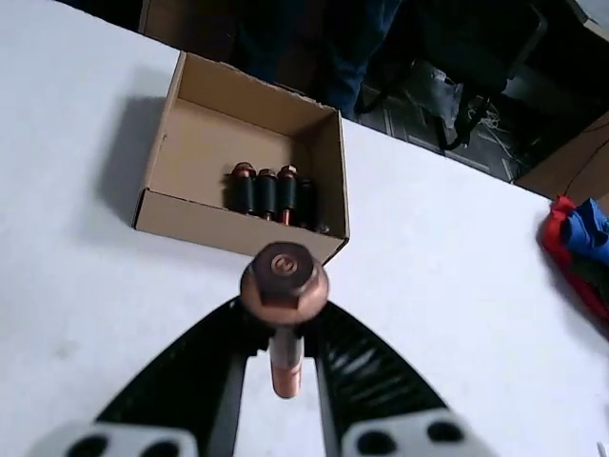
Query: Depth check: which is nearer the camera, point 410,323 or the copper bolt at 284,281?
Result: The copper bolt at 284,281
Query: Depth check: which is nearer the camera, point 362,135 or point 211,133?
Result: Point 211,133
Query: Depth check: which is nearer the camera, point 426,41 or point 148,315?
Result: Point 148,315
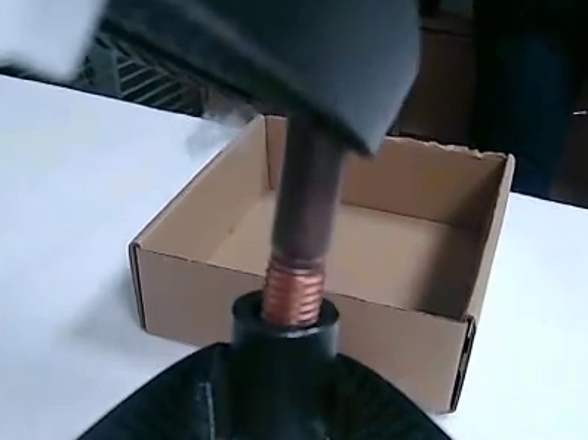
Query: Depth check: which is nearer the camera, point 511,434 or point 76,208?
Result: Point 511,434
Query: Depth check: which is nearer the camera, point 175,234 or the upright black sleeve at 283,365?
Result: The upright black sleeve at 283,365
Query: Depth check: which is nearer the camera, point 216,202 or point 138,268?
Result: Point 138,268
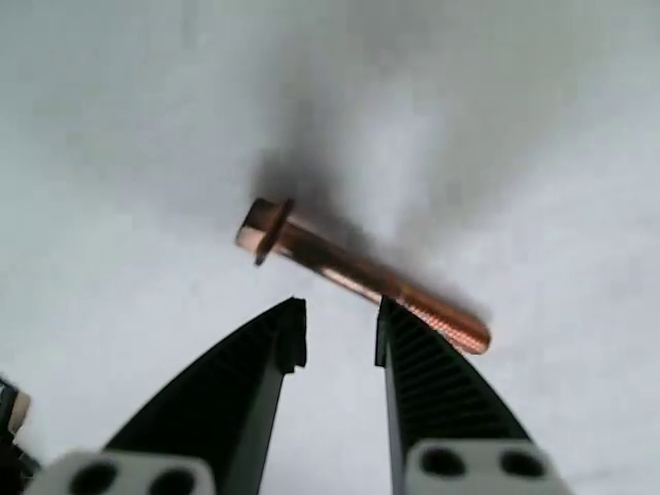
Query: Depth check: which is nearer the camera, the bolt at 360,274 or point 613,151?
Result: Point 613,151
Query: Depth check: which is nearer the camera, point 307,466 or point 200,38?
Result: Point 200,38
